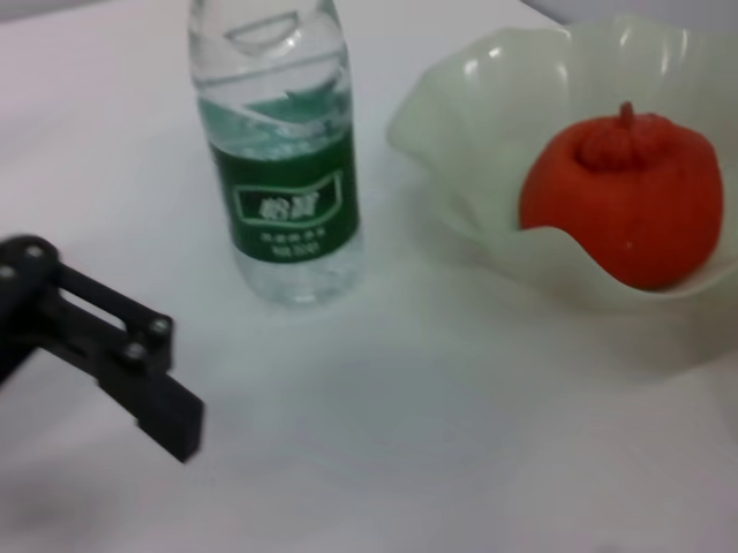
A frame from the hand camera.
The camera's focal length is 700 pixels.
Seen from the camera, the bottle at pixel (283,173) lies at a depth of 27 centimetres.
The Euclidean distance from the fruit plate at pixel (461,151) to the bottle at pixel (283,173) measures 13 centimetres.
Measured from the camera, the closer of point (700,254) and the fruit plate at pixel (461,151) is point (700,254).
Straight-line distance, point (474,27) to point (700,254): 30 centimetres.
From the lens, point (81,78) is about 49 centimetres away.
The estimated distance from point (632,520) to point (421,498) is 7 centimetres.
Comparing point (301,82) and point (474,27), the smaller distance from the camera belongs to point (301,82).
